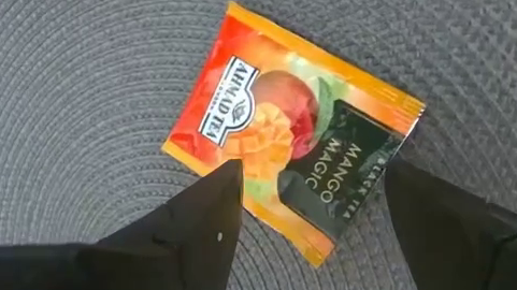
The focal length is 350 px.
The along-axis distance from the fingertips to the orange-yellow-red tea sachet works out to 1.7cm.
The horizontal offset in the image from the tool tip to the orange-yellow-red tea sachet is 0.9cm left.
